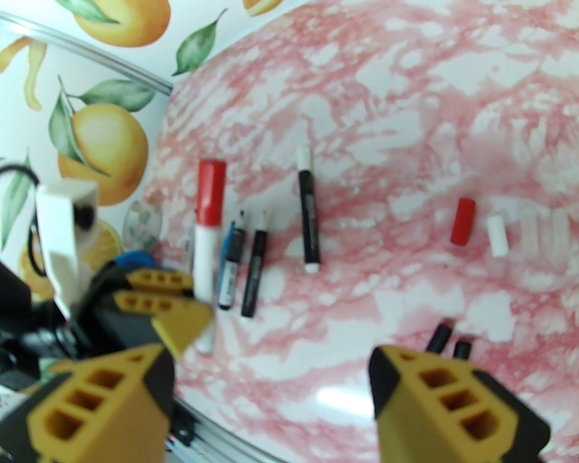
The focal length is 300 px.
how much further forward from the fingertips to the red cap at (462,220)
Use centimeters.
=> About 12.3 cm along the axis.
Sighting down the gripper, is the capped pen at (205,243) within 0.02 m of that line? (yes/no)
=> no
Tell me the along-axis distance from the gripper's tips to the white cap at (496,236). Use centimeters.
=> About 9.7 cm, forward only.
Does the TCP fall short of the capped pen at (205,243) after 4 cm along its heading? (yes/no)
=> yes
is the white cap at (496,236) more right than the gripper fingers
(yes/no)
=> yes
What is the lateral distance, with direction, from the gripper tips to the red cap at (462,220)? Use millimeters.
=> My estimate is 150 mm right.
